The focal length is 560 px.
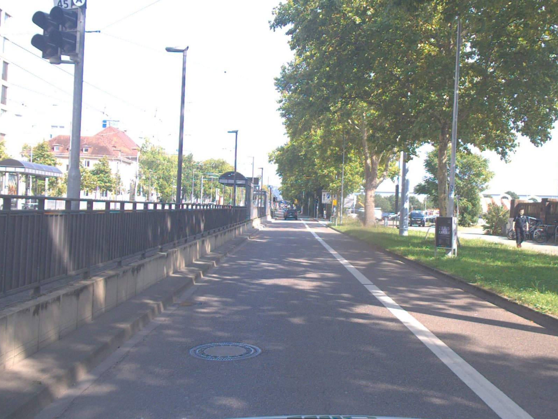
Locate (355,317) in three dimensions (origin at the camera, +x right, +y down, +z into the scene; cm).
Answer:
(109, 147, 798)

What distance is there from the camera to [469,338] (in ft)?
21.6

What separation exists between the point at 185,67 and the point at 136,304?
294 inches

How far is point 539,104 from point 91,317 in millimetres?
20847

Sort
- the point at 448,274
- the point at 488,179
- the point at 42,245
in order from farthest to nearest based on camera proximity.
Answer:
the point at 488,179 → the point at 448,274 → the point at 42,245

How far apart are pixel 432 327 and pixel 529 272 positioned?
6.28 m

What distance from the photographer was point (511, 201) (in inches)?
1523

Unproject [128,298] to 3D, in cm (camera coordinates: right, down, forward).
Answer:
(-223, 125, 844)

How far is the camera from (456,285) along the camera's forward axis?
11589mm

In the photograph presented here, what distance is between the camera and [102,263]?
7566mm

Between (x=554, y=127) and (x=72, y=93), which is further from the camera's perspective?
(x=554, y=127)

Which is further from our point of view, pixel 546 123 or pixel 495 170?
pixel 495 170

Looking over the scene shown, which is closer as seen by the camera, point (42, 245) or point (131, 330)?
point (42, 245)

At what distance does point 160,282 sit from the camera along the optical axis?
408 inches

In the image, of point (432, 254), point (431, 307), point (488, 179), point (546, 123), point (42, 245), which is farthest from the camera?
point (488, 179)

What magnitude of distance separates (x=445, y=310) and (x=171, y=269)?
18.4 feet

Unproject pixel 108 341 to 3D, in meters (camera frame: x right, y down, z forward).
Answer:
(-1.81, 1.33, 6.08)

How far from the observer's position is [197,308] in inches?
340

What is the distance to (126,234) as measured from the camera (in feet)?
28.9

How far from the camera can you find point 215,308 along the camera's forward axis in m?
8.78

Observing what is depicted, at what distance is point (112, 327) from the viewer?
6.55 m

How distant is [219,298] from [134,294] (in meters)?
1.57

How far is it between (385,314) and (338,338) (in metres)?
1.68
